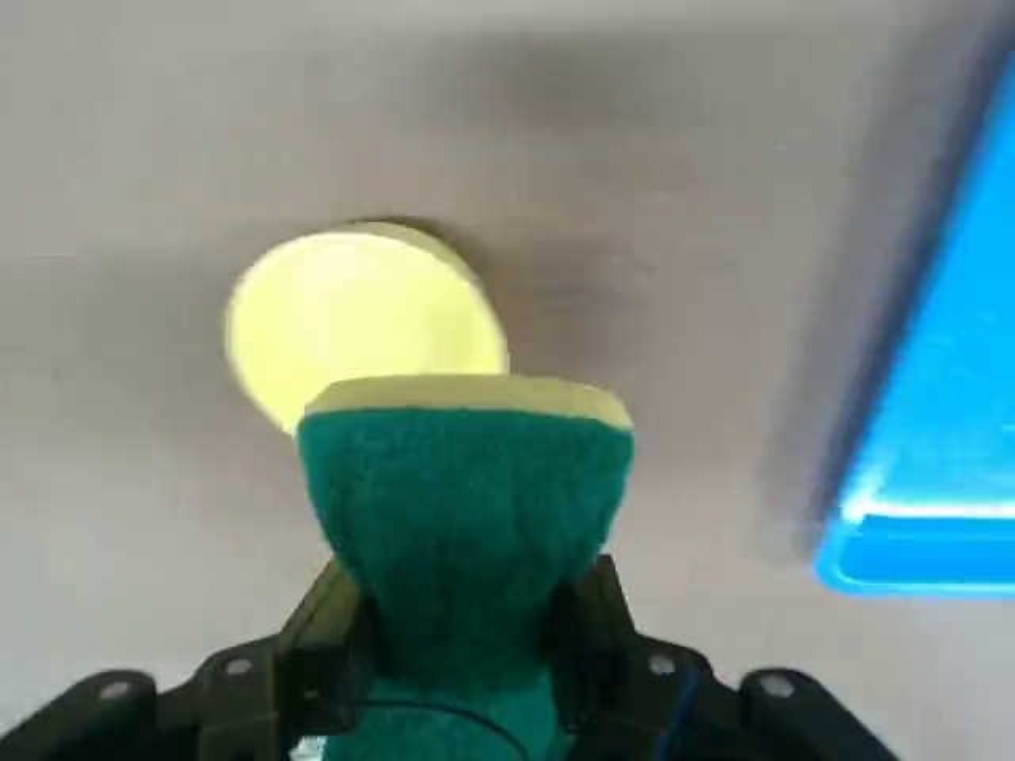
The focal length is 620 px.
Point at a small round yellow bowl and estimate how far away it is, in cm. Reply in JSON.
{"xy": [368, 300], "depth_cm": 28.1}
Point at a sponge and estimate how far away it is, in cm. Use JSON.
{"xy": [467, 492], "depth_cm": 11.5}
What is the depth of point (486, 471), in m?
0.115
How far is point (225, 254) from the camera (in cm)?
28.6
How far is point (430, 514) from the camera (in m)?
0.116
